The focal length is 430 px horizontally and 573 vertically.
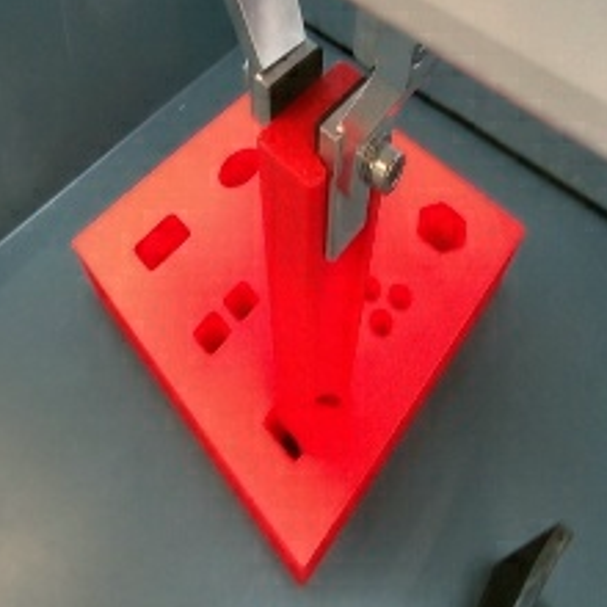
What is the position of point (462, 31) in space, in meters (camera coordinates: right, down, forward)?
(0.027, -0.034, 0.073)

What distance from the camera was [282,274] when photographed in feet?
0.501

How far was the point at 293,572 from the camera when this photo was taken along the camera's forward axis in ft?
0.796

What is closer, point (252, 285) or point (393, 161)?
point (393, 161)

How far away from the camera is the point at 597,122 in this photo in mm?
65

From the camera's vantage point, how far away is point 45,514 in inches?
10.42

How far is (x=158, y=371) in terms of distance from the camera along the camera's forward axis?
26.1cm

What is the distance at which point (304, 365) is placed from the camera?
0.182m

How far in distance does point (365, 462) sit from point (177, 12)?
36.7 cm

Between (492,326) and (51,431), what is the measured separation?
320mm

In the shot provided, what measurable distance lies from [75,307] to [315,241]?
0.876 ft

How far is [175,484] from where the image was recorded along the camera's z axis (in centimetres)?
27.4

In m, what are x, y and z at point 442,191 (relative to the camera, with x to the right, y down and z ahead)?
(0.101, -0.061, 0.315)

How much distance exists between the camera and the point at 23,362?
0.309 meters

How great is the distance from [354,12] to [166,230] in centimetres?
28.4

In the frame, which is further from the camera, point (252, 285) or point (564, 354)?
point (564, 354)

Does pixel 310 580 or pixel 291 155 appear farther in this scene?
pixel 310 580

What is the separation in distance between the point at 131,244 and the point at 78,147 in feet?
0.479

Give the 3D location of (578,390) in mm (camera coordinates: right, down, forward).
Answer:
(191, 45, 303)

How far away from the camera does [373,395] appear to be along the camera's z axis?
24.8cm

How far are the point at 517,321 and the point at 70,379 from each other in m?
0.331

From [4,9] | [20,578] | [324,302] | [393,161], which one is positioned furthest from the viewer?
[4,9]

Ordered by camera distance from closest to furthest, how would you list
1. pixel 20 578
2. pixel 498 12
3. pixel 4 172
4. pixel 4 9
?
1. pixel 498 12
2. pixel 20 578
3. pixel 4 9
4. pixel 4 172
